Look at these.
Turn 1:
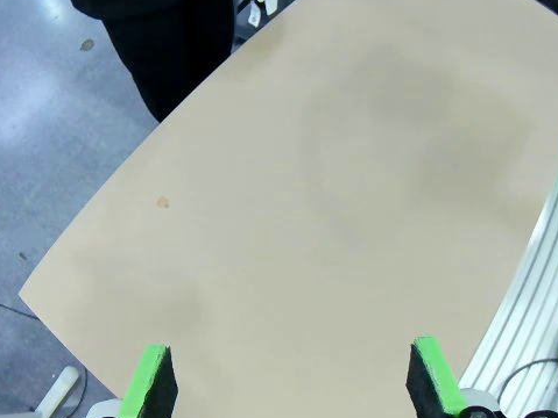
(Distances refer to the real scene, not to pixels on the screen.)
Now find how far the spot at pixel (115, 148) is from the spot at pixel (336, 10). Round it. 1.22 meters
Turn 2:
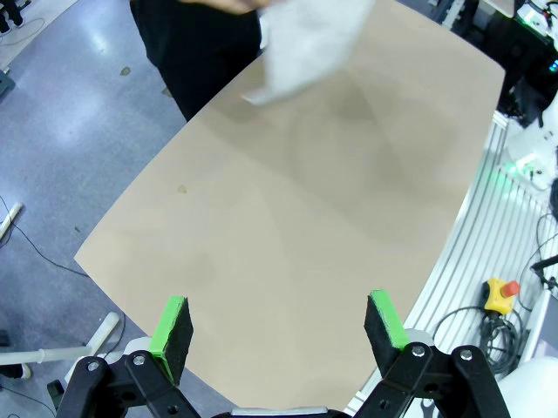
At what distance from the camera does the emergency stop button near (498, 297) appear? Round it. 0.62 meters
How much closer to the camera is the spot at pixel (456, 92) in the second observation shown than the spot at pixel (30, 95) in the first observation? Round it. 1.10 meters
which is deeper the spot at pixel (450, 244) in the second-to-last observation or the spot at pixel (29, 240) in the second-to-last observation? the spot at pixel (29, 240) in the second-to-last observation
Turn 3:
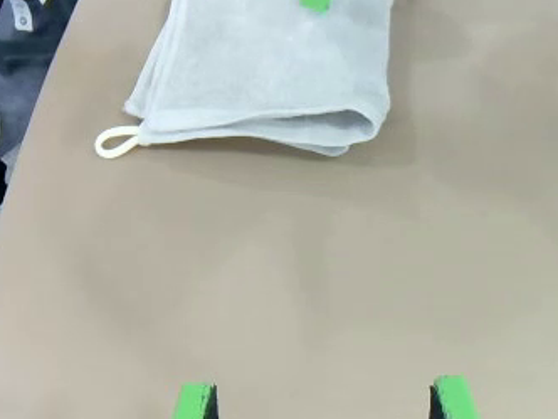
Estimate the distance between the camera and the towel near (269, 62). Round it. 0.48 meters
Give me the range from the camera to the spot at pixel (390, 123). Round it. 0.46 meters
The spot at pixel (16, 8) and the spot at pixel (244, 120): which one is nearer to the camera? the spot at pixel (244, 120)
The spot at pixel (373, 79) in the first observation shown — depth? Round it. 0.71 meters
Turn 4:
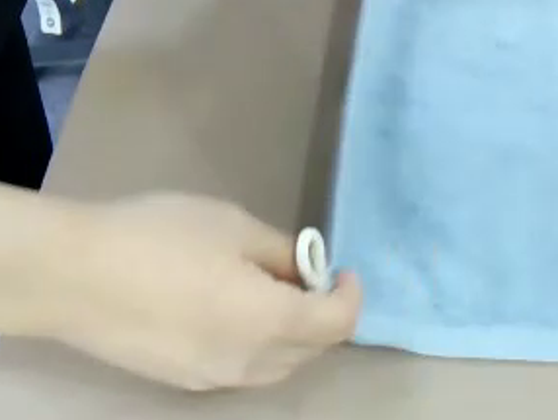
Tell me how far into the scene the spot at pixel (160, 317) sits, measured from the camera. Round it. 0.30 meters
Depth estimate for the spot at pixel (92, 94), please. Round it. 0.50 meters
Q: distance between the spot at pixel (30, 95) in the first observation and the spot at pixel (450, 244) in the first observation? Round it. 2.05 meters
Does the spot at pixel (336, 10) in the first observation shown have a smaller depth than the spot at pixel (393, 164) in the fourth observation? nope
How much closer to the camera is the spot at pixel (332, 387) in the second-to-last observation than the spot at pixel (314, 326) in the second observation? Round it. 0.16 meters
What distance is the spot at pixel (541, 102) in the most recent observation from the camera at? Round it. 0.46 meters
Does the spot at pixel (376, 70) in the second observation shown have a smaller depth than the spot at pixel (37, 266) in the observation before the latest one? nope
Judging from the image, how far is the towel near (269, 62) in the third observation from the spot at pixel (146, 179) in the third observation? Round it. 0.14 meters
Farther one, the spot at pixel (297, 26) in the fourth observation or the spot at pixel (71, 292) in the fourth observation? the spot at pixel (297, 26) in the fourth observation
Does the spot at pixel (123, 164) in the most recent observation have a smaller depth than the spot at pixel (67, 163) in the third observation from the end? yep
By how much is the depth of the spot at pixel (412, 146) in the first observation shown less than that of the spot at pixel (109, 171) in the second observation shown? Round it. 0.94 meters
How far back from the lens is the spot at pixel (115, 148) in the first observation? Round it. 1.69 meters
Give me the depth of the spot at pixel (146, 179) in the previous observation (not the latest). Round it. 0.44 meters
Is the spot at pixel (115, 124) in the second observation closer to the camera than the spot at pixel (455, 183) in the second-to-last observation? nope
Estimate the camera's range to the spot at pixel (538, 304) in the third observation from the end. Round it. 0.64 meters
